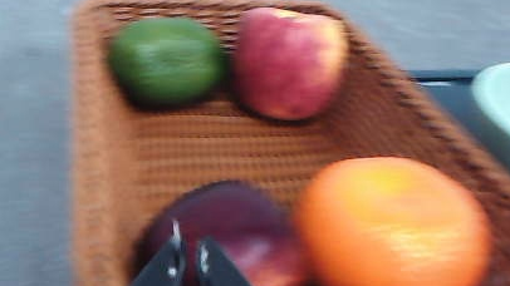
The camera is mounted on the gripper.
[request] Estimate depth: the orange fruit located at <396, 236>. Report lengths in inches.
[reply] 8.8 inches.
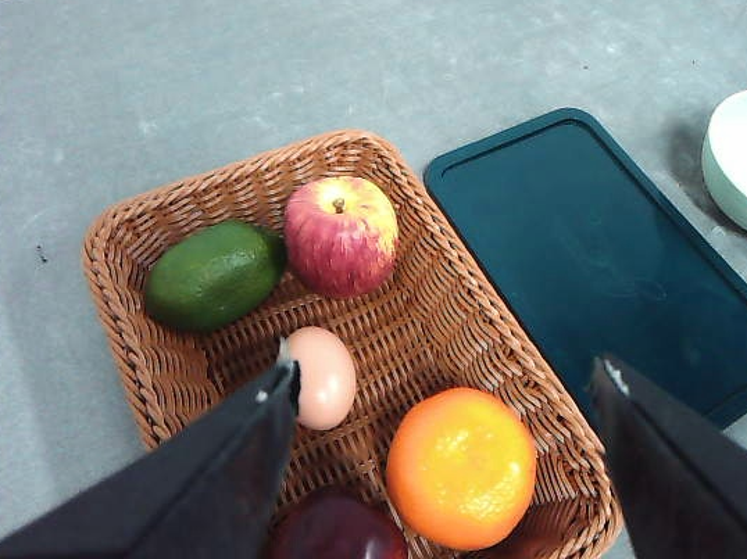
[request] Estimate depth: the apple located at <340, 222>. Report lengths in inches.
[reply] 14.5 inches.
